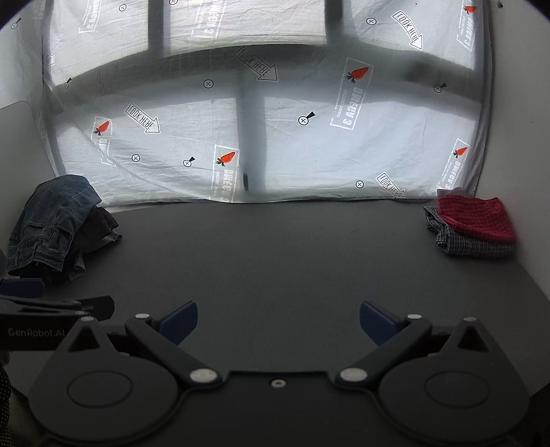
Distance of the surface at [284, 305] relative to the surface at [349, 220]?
Around 38.4 cm.
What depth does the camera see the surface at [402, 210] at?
Roughly 82.9 cm from the viewpoint.
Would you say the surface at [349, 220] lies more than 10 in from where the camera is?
Yes
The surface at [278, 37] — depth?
Close to 57.5 cm.
